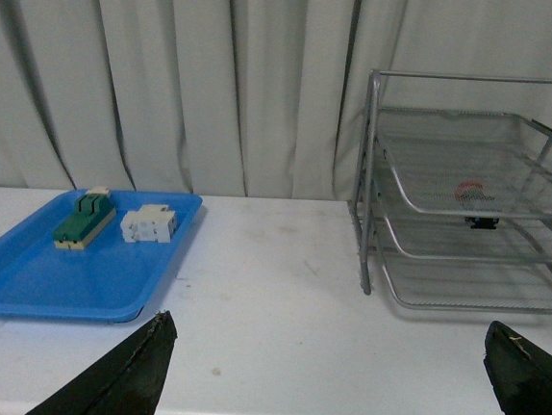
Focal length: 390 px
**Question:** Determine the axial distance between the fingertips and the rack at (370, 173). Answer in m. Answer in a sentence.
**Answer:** Measured along the approach axis, the fingertips are short of the rack at (370, 173) by 0.392 meters.

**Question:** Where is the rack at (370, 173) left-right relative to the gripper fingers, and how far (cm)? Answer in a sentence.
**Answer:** The arm's lateral step to align the jaws with the rack at (370, 173) is 9.7 centimeters right.

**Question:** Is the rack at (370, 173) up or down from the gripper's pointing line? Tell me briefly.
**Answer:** Move the gripper down.

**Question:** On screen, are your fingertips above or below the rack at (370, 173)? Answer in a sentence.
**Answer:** The fingertips appear below the rack at (370, 173) in the frame.

